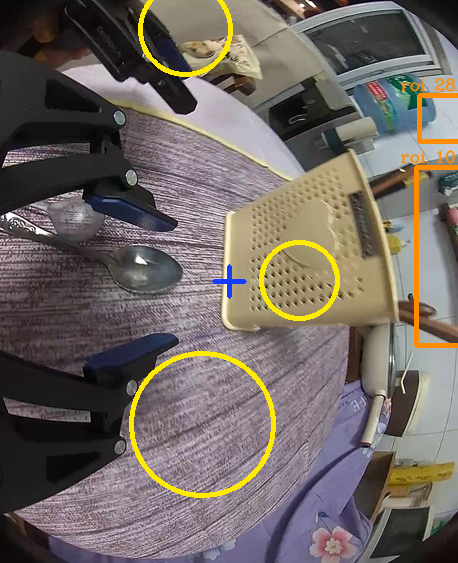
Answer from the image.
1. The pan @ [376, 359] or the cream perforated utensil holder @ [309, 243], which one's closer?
cream perforated utensil holder
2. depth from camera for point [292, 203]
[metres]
0.176
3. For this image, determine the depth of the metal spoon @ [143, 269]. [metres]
0.142
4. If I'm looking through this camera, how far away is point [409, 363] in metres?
0.533
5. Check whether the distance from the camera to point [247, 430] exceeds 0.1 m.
yes
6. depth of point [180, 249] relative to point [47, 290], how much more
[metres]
0.086
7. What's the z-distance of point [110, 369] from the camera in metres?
0.066
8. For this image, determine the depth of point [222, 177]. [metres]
0.251
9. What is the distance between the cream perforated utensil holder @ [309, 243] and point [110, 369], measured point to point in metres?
0.150
